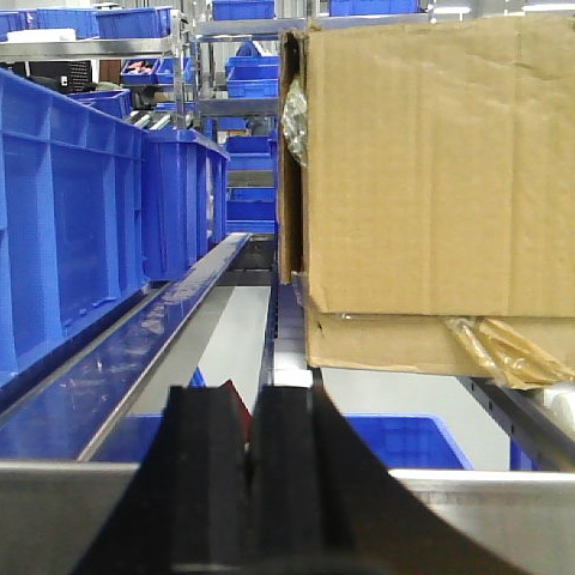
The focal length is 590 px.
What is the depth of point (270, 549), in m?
0.072
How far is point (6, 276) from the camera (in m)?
0.305
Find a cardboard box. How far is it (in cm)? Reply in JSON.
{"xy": [462, 186], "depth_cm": 31.6}
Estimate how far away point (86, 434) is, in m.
0.224
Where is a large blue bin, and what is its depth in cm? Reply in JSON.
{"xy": [1, 234], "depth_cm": 30.1}
